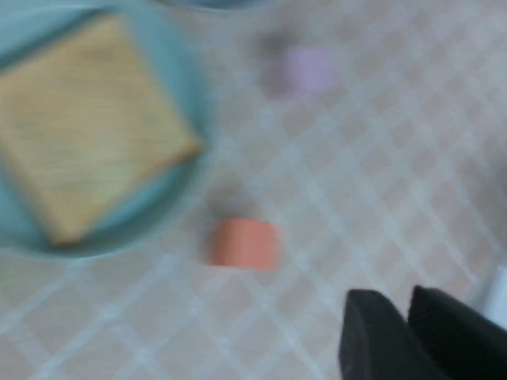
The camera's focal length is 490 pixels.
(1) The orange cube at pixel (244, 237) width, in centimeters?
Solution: 4.7 centimeters
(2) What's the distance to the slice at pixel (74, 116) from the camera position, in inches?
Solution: 12.7 inches
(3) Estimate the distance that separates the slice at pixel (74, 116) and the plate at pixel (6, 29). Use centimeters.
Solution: 7.7 centimeters
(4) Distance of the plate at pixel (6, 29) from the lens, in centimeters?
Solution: 33.2 centimeters
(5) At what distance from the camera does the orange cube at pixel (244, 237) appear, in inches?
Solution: 14.0 inches
